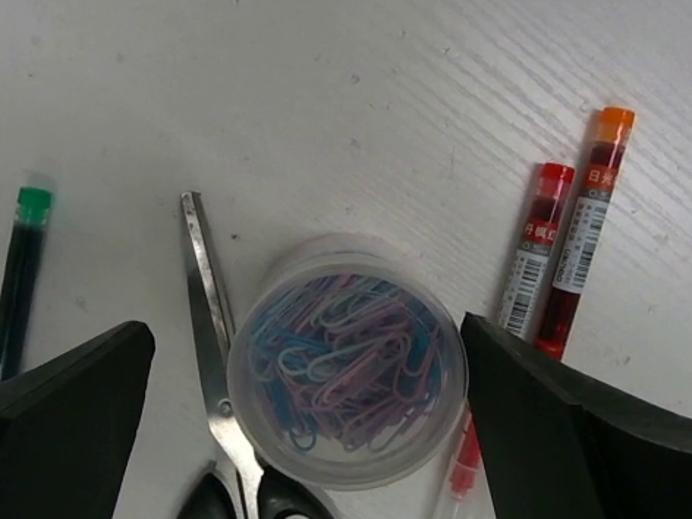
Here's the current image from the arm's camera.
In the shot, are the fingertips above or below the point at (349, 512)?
Above.
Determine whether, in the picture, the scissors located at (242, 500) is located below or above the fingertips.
Below.
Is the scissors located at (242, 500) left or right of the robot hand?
Left.
